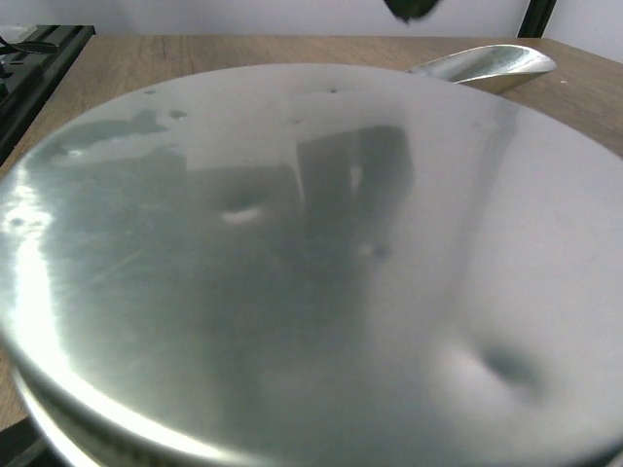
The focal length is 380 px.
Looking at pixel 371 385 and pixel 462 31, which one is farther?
pixel 462 31

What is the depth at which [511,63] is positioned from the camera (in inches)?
10.63

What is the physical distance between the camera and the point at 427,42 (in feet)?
1.832

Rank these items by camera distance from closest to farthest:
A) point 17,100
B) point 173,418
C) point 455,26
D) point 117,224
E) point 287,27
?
point 173,418
point 117,224
point 17,100
point 287,27
point 455,26

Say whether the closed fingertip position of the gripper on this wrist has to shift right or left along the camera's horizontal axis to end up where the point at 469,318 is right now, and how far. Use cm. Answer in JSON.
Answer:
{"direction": "right", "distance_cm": 1.8}

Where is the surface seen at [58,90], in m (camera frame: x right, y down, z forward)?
(-0.219, -0.125, 0.329)

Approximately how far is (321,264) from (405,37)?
0.619 m

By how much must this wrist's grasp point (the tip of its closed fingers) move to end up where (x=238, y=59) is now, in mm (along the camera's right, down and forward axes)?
(-82, -232, 334)

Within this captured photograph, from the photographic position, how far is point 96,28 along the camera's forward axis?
1.712 ft

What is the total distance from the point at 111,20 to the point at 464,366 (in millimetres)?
640

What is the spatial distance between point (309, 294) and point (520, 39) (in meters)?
0.749

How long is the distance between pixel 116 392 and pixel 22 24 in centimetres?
65.7

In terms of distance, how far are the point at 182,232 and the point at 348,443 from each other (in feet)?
0.120

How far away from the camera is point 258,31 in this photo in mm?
573

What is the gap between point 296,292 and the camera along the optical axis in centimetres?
4.8

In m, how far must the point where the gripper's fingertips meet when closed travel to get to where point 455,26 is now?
0.723

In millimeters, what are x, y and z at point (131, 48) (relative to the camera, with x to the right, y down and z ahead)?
(-209, -218, 442)

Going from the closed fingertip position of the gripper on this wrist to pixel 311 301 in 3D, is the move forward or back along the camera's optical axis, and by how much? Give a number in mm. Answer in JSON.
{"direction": "back", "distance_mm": 48}

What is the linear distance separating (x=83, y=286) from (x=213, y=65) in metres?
0.414

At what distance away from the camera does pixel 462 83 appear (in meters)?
0.264

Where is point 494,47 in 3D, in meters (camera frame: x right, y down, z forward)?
(0.139, -0.141, 0.284)

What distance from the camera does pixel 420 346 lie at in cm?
4.3

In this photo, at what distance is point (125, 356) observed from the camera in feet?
0.135

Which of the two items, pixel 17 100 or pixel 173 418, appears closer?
pixel 173 418

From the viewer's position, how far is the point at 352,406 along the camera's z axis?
0.125 ft

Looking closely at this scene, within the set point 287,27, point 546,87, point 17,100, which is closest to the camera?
point 17,100

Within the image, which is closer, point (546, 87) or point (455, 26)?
point (546, 87)
